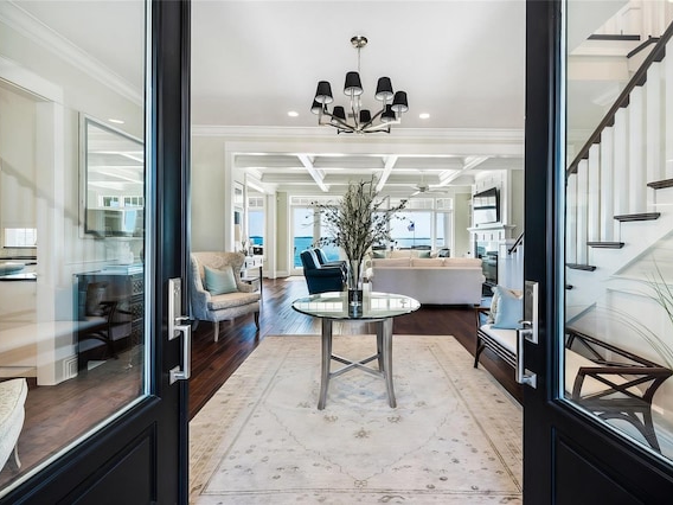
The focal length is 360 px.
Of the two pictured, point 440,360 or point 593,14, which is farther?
point 440,360

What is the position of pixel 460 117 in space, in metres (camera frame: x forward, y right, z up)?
(4.84, 1.72, 1.86)

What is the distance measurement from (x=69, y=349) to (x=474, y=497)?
2.21 metres

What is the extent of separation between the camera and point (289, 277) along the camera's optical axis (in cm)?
1089

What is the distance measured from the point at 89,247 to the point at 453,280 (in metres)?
5.30

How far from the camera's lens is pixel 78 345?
6.73 ft

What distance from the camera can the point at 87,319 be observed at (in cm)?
221

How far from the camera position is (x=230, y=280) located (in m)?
4.78

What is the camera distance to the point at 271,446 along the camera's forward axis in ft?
6.93

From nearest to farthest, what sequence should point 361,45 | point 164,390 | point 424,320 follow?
point 164,390
point 361,45
point 424,320

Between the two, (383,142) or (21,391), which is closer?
(21,391)

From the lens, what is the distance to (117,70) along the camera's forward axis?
5.66 ft

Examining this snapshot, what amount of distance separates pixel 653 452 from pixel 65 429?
147cm

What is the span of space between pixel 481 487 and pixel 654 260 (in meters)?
1.32

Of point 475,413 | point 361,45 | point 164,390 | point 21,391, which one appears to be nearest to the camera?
point 21,391

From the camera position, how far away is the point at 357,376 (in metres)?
3.13

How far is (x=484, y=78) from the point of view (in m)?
3.62

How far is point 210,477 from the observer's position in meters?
1.86

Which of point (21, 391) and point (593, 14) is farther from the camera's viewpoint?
point (593, 14)

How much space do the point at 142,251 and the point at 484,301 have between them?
681 cm

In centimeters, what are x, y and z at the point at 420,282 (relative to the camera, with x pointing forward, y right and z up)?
(623, 149, -53)

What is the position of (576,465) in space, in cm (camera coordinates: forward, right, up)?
(93, 65, -57)

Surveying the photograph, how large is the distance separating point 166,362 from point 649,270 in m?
1.85
